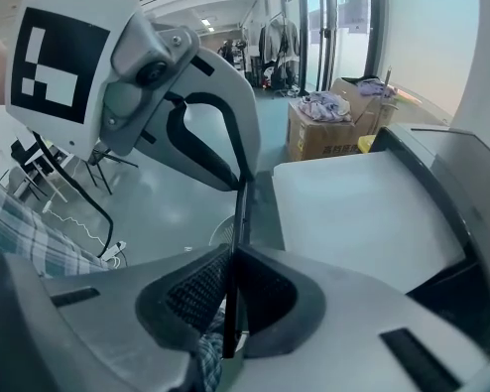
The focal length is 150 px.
estimated depth of pixel (x=203, y=197): 1217 millimetres
estimated depth of pixel (x=179, y=223): 1099 millimetres
pixel (x=364, y=105) observed depth: 765 millimetres
